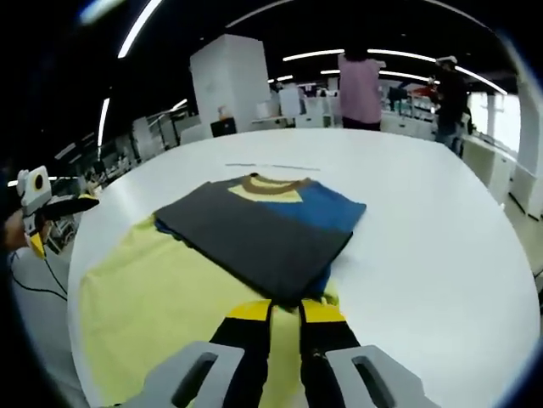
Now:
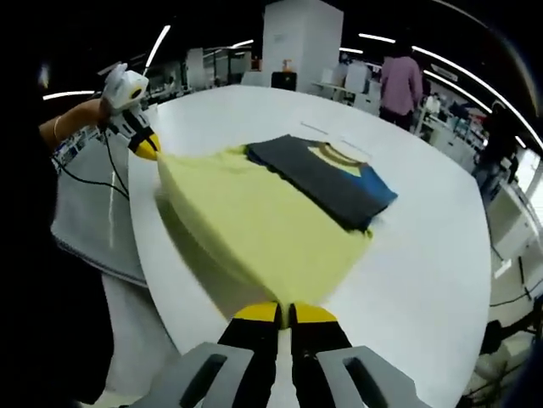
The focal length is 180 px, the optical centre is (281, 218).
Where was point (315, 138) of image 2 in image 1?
[239, 175]
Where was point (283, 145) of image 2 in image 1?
[197, 198]
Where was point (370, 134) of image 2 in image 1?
[311, 146]
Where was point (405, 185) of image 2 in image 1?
[371, 186]
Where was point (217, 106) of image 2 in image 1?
[151, 174]
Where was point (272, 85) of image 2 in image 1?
[213, 136]
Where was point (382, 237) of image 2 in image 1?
[358, 295]
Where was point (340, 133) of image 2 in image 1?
[273, 158]
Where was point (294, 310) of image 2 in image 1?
on the gripper
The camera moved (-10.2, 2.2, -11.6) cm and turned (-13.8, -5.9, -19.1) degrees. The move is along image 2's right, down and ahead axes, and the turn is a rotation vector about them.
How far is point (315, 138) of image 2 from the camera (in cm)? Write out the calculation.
In image 1: (239, 175)
Lens distortion: too large to triangulate
Depth by eye ≈ 49.0 cm
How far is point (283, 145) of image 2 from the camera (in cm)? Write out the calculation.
In image 1: (197, 198)
Lens distortion: too large to triangulate
Depth by eye ≈ 42.7 cm
